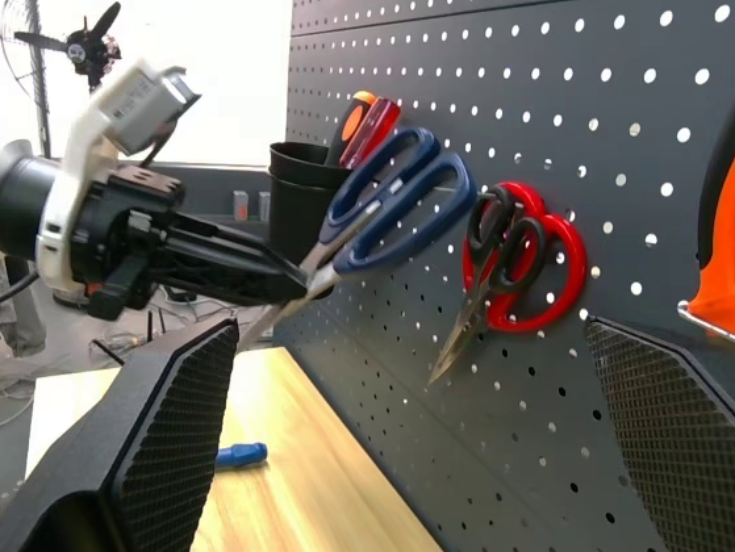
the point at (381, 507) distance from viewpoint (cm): 44.0
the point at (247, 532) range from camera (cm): 40.5
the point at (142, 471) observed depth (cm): 6.3
